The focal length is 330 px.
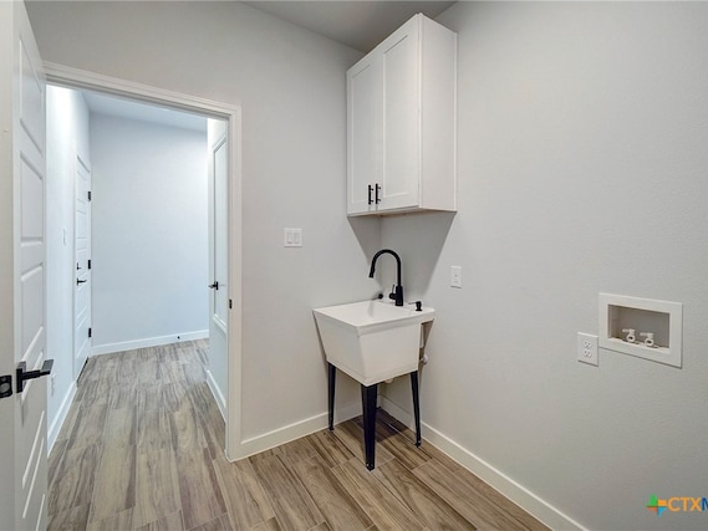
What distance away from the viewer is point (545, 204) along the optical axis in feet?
4.82

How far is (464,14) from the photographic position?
1802 millimetres

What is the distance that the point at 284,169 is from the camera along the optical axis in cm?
203

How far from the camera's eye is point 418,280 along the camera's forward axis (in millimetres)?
2161

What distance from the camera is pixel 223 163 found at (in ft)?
8.17

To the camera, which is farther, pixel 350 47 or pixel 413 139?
pixel 350 47

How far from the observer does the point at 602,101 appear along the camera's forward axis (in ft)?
4.17

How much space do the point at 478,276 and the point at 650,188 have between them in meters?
0.79

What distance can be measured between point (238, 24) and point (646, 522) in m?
2.94

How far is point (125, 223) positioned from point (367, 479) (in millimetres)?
3839

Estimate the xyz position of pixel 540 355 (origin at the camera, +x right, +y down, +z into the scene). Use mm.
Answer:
(855, 410, 1507)

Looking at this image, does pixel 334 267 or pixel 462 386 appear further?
pixel 334 267

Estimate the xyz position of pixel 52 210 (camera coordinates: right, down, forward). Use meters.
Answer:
(-1.99, -0.36, 2.16)

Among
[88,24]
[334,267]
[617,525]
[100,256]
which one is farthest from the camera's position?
[100,256]

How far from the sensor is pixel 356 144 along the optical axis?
2.15m

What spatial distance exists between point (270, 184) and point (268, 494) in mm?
1681

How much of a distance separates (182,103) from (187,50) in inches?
11.4

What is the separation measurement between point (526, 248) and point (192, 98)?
73.0 inches

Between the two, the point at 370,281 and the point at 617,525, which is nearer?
the point at 617,525

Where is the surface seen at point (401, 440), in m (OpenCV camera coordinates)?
(0.30, 1.12, 2.10)

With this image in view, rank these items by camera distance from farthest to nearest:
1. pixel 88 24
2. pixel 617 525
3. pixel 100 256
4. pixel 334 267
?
pixel 100 256, pixel 334 267, pixel 88 24, pixel 617 525

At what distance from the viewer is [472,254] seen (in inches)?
71.1

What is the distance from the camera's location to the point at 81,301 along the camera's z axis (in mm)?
3229
